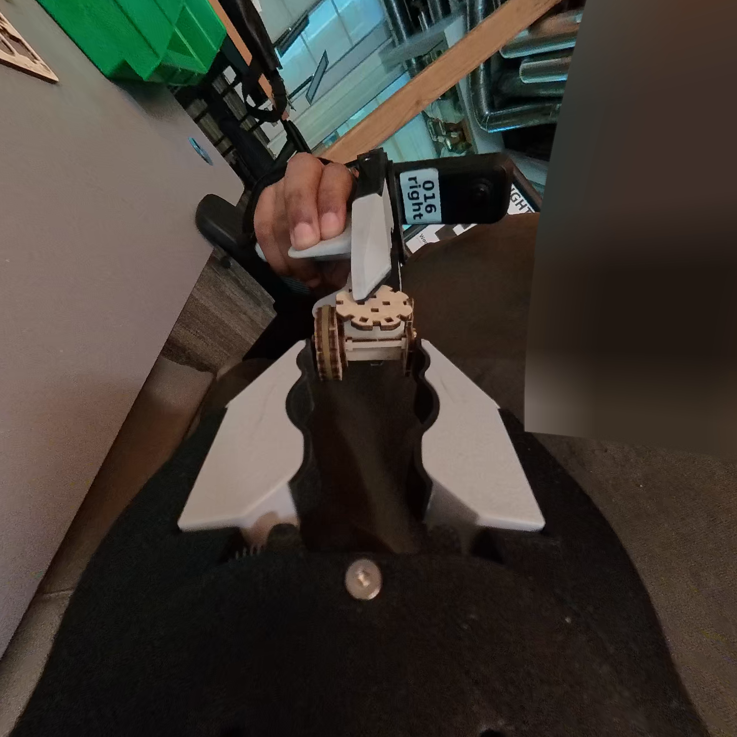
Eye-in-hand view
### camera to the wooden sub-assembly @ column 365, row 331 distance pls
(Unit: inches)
Roughly 5.0 inches from the viewpoint.

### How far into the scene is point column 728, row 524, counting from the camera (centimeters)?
12.1 centimeters.

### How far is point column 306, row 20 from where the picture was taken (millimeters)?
I'd estimate 2138 millimeters.

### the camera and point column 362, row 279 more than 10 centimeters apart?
Yes

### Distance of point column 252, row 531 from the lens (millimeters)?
Point column 252, row 531 sits about 62 millimeters away.

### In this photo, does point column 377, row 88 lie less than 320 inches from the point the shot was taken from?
Yes

